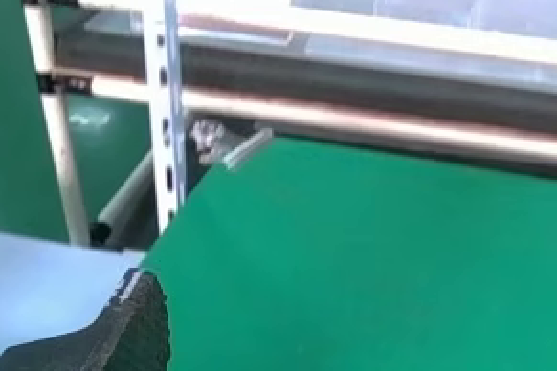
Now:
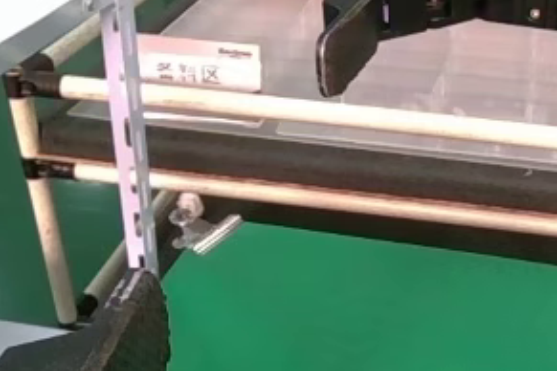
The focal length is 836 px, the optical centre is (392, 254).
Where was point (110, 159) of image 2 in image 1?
[131, 69]
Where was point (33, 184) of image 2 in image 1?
[47, 100]
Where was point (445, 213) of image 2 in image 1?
[481, 138]
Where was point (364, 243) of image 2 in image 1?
[404, 161]
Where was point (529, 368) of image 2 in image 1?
out of view
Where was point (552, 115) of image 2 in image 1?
out of view
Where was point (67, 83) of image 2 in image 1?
out of view
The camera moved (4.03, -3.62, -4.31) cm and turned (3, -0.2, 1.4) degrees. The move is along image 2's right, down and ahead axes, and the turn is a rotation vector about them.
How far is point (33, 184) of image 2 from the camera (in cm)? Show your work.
Same point in image 1: (47, 100)
Lens distortion: small
Without the rotation = (47, 100) rotated by (-3, 0.2, -1.4) degrees = (50, 153)
Parallax in y = 153 − 184 = -31 px
Pixels from centre = 153 − 254 = -101 px
Depth = (focal length × move down − pixels from centre × move ahead) / parallax = (836 × (-3.62) − (-101) × (-4.31)) / (-31) = (-3026.32 − 435.31) / (-31) = -3461.63 / (-31) = 111.7 cm
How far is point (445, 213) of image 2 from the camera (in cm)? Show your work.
Same point in image 1: (481, 138)
Lens distortion: small
Without the rotation = (481, 138) rotated by (-3, 0.2, -1.4) degrees = (481, 180)
Parallax in x = 481 − 445 = 36 px
Pixels from centre = 481 − 392 = 89 px
Depth = (focal length × move right − pixels from centre × move ahead) / parallax = (836 × 4.03 − 89 × (-4.31)) / 36 = (3369.08 − (-383.59)) / 36 = 3752.67 / 36 = 104.2 cm
